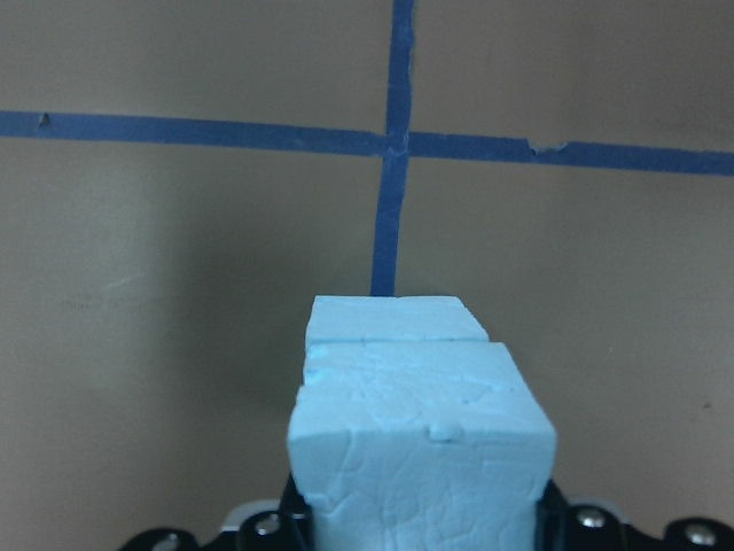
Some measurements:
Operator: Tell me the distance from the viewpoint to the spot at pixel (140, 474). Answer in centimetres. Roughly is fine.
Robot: 24 cm
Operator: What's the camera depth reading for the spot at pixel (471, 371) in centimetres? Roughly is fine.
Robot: 14 cm
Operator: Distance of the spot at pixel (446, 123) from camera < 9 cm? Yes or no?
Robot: no
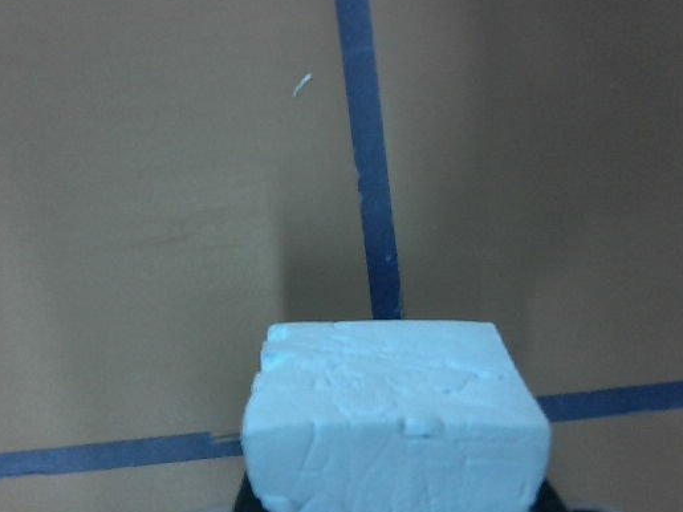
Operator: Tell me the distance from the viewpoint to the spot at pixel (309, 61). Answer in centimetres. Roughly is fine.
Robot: 18 cm
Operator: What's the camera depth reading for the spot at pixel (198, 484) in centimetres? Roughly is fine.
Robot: 21 cm
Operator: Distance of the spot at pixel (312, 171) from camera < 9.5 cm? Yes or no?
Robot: no
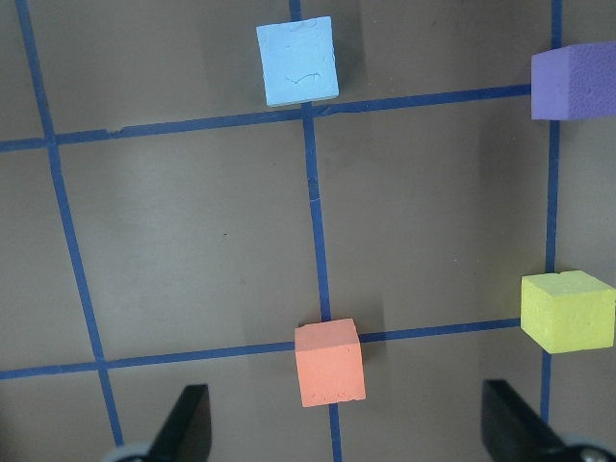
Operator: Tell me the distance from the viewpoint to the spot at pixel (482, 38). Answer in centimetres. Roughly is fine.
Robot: 41 cm
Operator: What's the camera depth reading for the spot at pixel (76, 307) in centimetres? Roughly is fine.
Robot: 46 cm
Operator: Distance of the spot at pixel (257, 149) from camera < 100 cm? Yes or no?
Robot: yes
